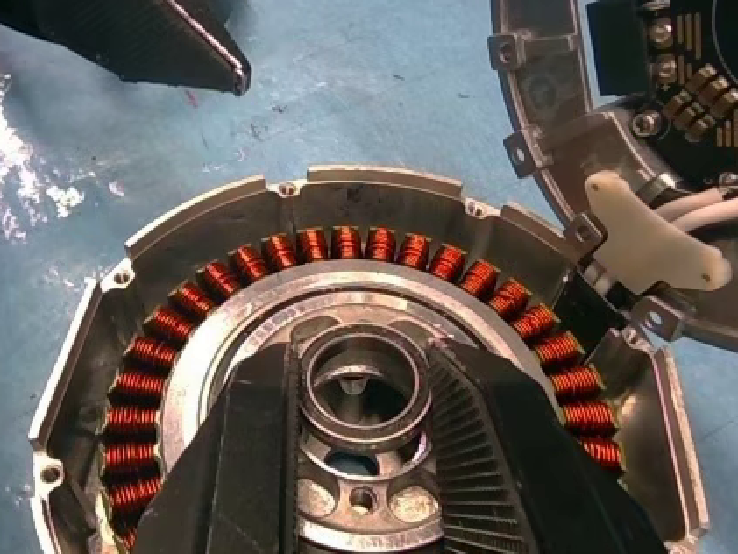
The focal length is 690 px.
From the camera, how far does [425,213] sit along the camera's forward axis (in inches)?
5.36

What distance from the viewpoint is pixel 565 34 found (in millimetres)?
112

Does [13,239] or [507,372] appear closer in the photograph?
[507,372]

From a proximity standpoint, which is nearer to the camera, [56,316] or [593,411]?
[593,411]

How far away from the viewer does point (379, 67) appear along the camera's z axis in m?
0.21

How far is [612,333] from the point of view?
0.12 metres

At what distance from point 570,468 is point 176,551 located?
1.58 inches

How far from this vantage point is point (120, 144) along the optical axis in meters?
0.18

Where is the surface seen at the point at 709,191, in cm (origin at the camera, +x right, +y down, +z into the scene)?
(4.7, -1.2, 10.4)

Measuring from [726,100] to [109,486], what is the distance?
10.1cm

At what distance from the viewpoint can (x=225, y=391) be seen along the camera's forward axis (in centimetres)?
8.3

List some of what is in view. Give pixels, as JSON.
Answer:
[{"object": "small metal ring", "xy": [360, 388]}]

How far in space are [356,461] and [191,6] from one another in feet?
0.29

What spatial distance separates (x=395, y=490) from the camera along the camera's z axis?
9.7 centimetres

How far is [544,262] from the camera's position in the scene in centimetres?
12.9

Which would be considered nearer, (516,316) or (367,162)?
(516,316)

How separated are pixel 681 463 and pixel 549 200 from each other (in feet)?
0.16

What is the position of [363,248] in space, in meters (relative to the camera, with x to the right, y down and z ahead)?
(-0.001, -0.006, 0.134)
